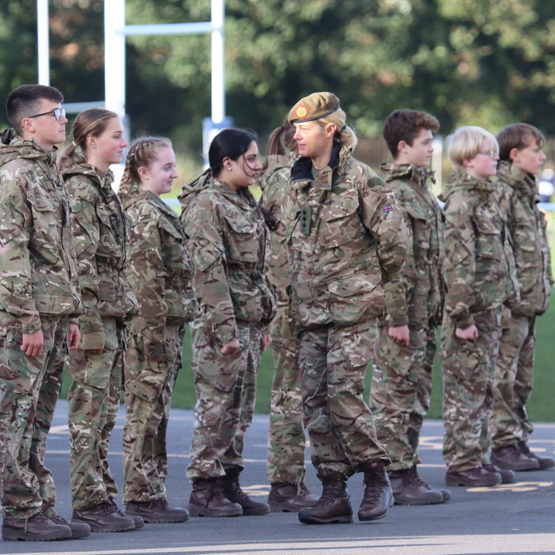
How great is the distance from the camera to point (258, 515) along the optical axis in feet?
47.2

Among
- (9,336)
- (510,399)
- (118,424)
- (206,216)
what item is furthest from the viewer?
(118,424)

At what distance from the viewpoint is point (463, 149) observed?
16734 mm

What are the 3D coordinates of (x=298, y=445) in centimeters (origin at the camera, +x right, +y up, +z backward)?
(12, -95, -1498)

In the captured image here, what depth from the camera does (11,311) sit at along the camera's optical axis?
11.8 meters

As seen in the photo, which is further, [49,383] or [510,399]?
[510,399]

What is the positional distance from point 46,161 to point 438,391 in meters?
13.9

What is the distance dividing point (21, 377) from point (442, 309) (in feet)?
15.0

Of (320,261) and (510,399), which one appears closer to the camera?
(320,261)

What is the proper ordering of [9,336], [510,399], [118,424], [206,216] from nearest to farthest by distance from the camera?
[9,336] < [206,216] < [510,399] < [118,424]

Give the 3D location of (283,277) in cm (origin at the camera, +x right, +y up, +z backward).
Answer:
(3, 0, -1542)

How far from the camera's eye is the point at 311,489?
1634 centimetres

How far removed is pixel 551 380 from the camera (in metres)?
27.1

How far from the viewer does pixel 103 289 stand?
12.9 m

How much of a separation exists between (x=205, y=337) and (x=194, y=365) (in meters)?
0.22

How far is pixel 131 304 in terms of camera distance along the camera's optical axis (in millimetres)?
12945

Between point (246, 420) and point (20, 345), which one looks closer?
point (20, 345)

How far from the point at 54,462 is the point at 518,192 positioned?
366cm

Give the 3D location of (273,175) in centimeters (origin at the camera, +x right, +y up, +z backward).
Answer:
(-2, 58, -1522)

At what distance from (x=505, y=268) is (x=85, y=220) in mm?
4564

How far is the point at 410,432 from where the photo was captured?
51.0ft

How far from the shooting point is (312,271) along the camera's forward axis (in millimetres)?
13531

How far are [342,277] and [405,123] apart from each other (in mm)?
2471
